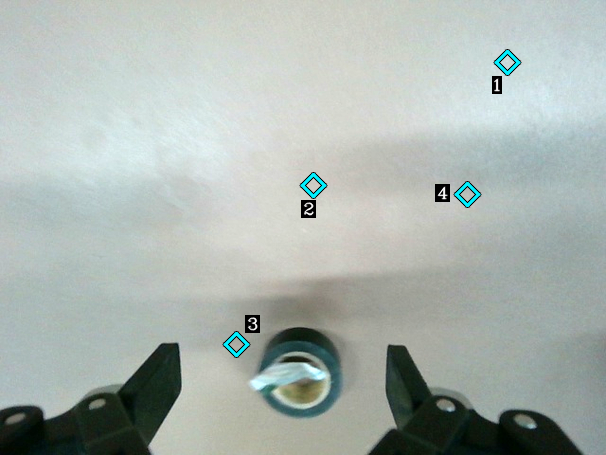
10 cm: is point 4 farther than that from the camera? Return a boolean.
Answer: True
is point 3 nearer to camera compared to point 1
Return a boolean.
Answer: False
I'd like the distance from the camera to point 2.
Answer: Around 21.7 cm
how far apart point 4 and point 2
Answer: Around 9.0 cm
